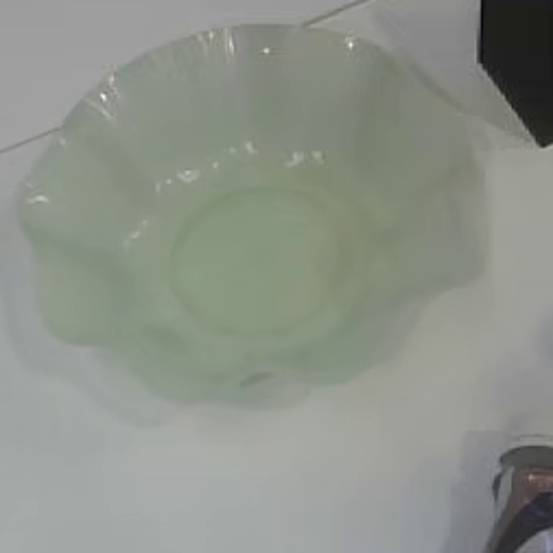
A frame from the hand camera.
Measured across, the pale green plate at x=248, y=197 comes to 21.8 cm.
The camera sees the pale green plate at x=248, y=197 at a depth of 57.7 cm.
